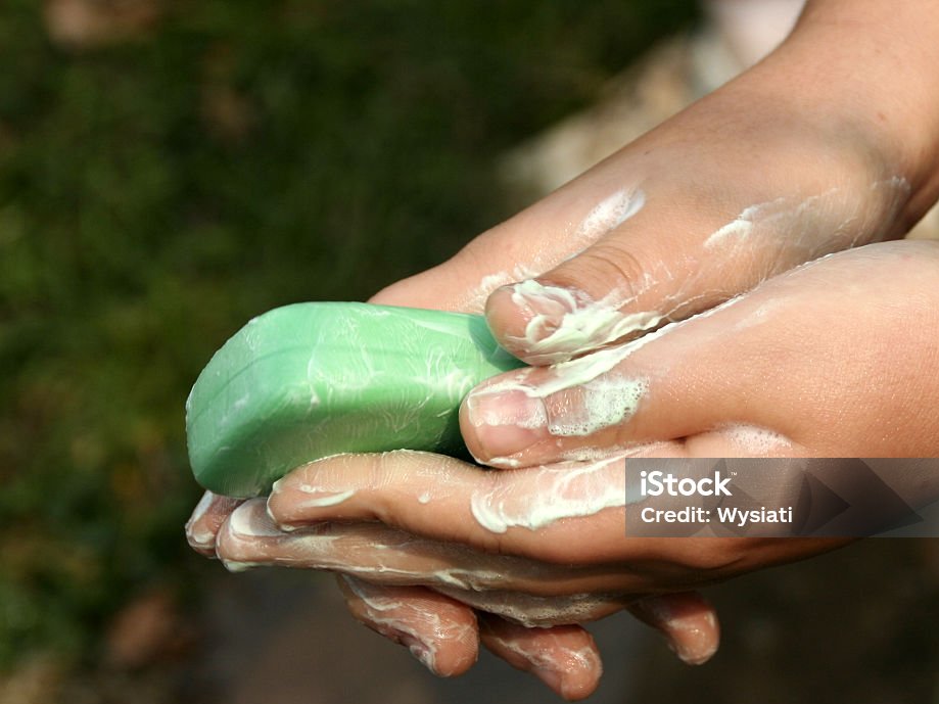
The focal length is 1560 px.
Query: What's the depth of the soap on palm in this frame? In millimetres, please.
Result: 273
